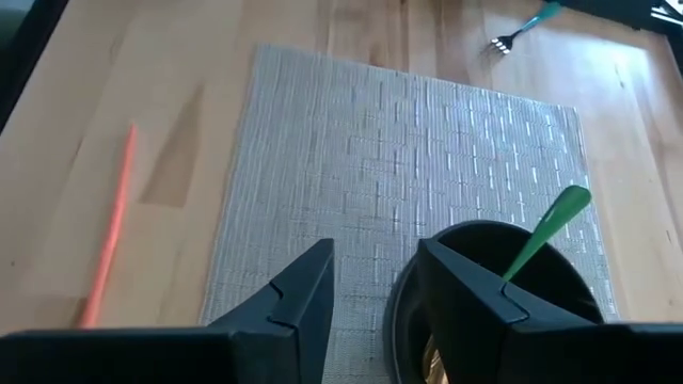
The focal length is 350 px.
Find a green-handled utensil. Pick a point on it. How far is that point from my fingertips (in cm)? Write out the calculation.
Where the fingertips would meet: at (380, 252), depth ~ 10.9 cm
Green-handled utensil: at (550, 230), depth ~ 22.8 cm
Forward = object depth - fingertip depth = 22.8 - 10.9 = 11.9 cm
Right of the fingertips ~ 12.4 cm
Down from the fingertips ~ 0.6 cm
Distance = sqrt(forward**2 + right**2 + down**2) = sqrt(11.9**2 + 12.4**2 + 0.6**2) = 17.2 cm
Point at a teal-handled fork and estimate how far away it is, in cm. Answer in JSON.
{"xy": [517, 30], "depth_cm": 42.9}
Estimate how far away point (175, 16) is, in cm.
31.7
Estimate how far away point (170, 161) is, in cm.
27.0
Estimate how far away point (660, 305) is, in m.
0.334
